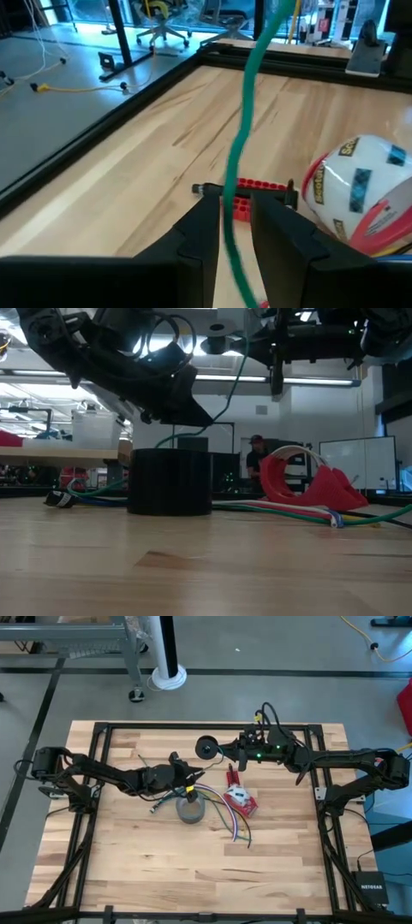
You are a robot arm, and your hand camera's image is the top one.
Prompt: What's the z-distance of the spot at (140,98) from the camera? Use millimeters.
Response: 457 millimeters

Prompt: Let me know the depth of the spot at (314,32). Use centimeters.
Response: 296.3 centimeters

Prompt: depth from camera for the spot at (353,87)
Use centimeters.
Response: 47.3 centimeters

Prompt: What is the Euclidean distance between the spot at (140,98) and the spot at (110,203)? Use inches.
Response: 8.5 inches

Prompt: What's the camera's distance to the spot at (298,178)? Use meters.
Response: 0.312 meters

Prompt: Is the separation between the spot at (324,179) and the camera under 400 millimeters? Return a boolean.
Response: true

